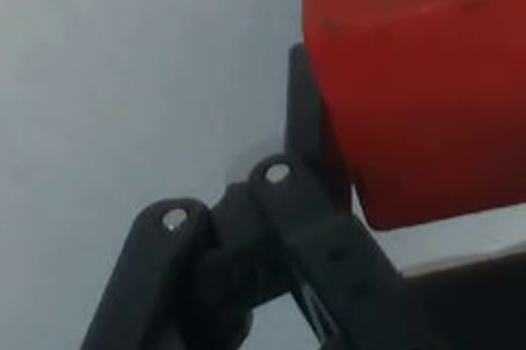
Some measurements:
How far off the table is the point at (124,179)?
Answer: 0.000 metres
